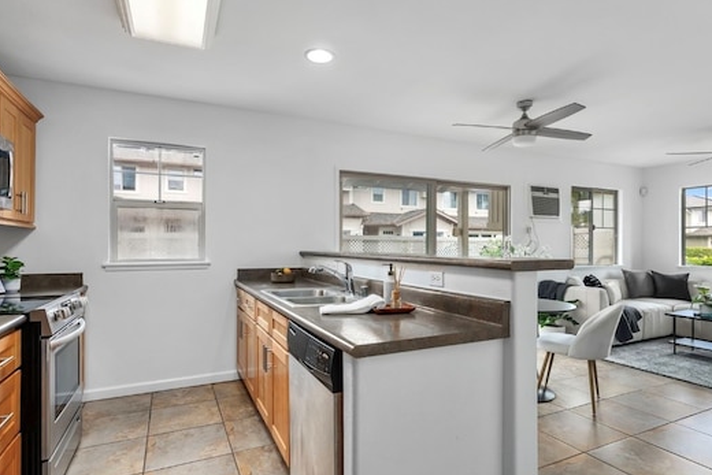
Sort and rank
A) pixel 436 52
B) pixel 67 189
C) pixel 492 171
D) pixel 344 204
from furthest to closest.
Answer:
1. pixel 492 171
2. pixel 344 204
3. pixel 67 189
4. pixel 436 52

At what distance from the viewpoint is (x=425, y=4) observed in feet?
7.58

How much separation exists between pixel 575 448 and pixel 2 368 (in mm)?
3018

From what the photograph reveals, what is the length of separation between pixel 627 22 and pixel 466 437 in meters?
2.44

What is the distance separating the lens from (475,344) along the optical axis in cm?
165

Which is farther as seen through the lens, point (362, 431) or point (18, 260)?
point (18, 260)

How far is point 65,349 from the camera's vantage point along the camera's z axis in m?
2.31

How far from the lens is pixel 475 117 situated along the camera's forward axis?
13.9 feet

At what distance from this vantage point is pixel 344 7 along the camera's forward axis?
7.68 ft

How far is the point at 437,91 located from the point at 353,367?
278 centimetres

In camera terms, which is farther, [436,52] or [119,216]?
[119,216]

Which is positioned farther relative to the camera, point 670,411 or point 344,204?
point 344,204

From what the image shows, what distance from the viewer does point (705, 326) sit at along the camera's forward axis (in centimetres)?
500

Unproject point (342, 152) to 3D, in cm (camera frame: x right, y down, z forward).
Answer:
(-13, -88, 450)

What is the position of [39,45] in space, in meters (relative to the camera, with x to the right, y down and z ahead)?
(-2.02, -1.22, 2.82)

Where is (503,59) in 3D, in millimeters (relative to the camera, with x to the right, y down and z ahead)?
(1017, -1221, 2942)

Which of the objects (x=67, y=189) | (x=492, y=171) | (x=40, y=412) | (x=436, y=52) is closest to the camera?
(x=40, y=412)

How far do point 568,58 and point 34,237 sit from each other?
4117mm

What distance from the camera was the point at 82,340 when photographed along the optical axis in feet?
9.95

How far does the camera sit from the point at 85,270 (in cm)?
346

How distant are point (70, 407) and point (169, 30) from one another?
87.7 inches

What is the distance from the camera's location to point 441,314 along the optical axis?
6.58 feet

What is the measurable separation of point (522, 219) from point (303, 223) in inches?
123
